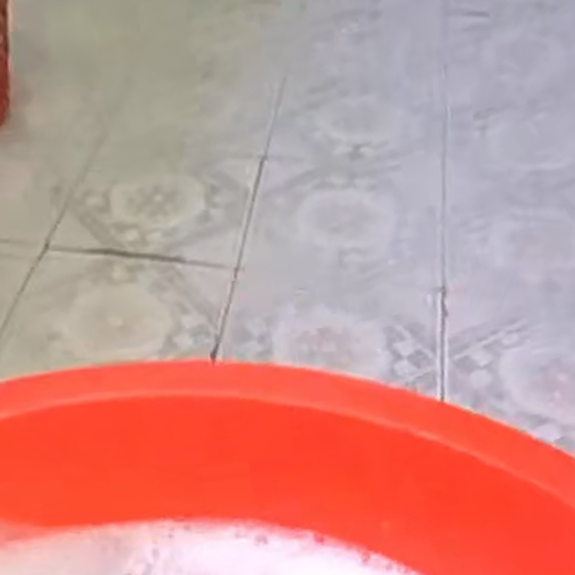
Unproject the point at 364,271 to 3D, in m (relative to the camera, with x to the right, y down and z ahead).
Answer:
(0.074, -0.013, 0.942)

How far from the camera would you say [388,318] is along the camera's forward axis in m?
0.887

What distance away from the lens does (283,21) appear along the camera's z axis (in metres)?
1.375

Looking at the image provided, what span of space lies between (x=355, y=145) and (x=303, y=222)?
17.4 centimetres

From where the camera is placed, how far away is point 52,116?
3.758ft

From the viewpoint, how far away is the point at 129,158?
3.581 feet

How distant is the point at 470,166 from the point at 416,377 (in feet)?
1.225

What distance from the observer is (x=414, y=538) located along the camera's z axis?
58.0 centimetres

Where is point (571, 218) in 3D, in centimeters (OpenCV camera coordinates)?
(29.3, -6.6, 102.4)

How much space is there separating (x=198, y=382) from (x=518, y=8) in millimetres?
1049

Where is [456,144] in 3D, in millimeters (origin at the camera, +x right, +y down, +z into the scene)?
(192, -162, 1139)

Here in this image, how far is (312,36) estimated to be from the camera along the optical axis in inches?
52.62

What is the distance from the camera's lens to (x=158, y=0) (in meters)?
1.365

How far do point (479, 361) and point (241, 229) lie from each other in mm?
285

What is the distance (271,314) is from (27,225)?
0.300 meters

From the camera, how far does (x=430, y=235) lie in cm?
99.4

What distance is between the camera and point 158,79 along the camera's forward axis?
125.3 centimetres
